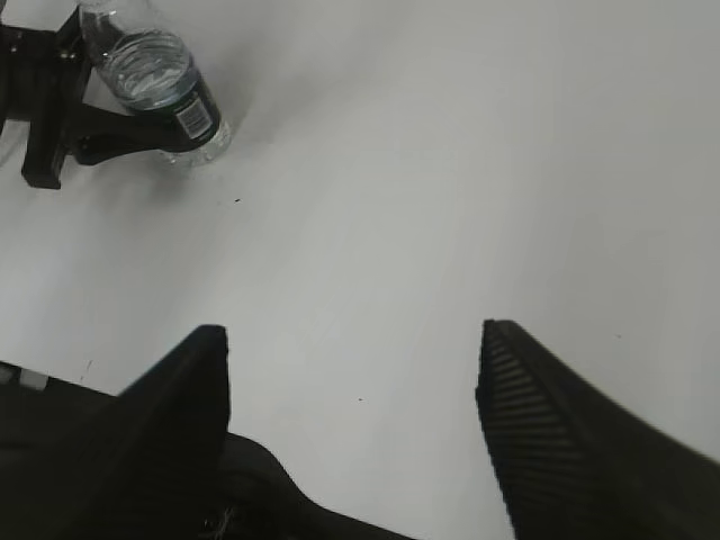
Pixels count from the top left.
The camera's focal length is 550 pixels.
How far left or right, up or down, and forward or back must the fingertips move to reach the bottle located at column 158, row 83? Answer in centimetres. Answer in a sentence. The move is 12.9 cm left, 2.0 cm up and 29.3 cm forward.
